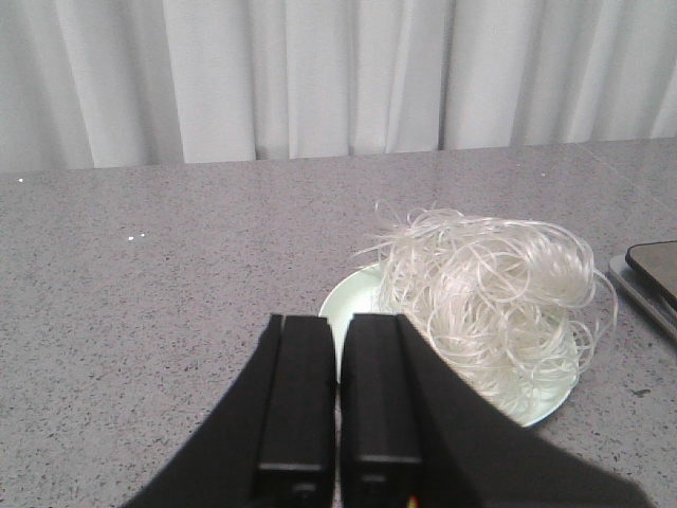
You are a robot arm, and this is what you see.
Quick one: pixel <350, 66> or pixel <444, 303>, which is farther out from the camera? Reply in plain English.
That's pixel <350, 66>.

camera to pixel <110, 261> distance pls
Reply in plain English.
Around 49 cm.

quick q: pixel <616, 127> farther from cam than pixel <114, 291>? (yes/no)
yes

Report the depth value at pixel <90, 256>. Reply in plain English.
Depth: 50 cm.

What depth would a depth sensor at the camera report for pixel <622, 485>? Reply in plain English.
That's 6 cm.

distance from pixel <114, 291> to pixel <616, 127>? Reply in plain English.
roughly 71 cm

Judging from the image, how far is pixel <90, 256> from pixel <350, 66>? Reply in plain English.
Looks like 38 cm.

